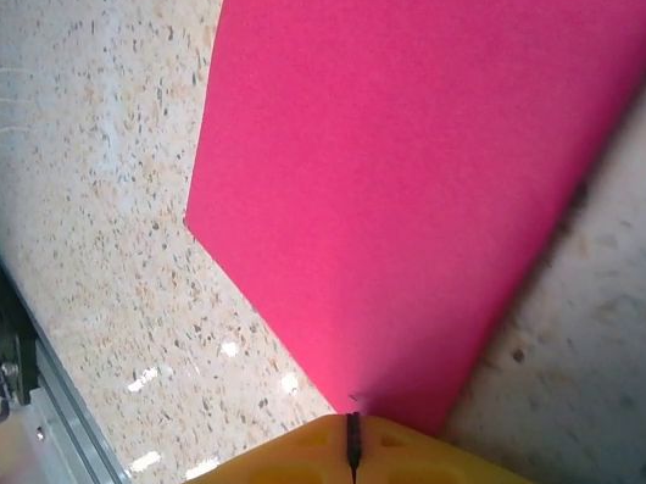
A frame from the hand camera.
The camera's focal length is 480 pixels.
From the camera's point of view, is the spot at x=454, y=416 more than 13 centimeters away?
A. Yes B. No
B
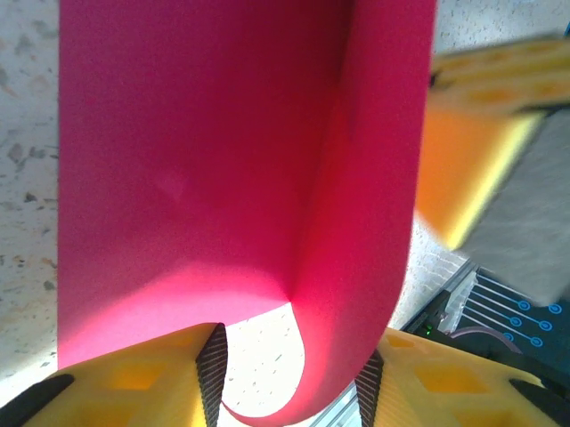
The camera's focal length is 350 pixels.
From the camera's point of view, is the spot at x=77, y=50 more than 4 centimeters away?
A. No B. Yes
B
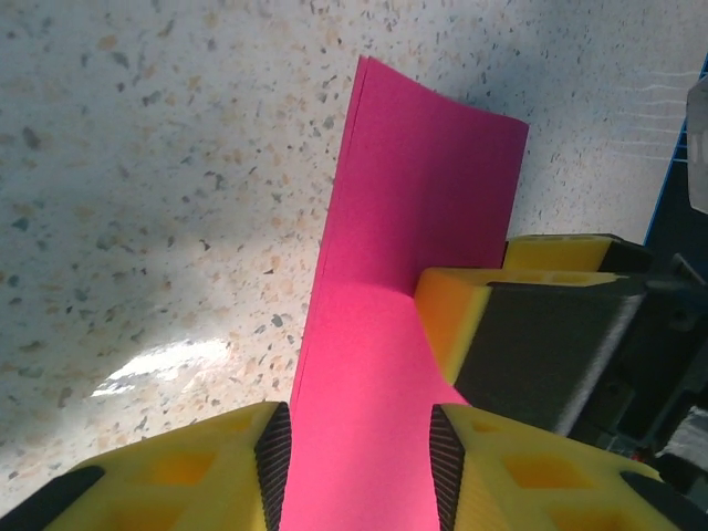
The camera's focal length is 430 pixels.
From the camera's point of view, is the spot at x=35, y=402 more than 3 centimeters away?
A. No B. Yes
B
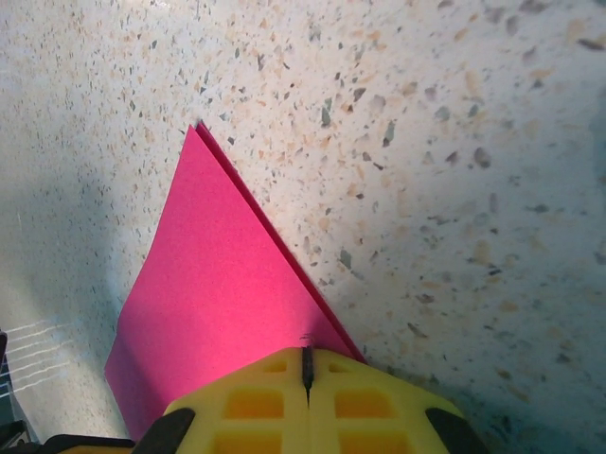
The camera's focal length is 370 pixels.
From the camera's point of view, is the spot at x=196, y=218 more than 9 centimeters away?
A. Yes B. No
A
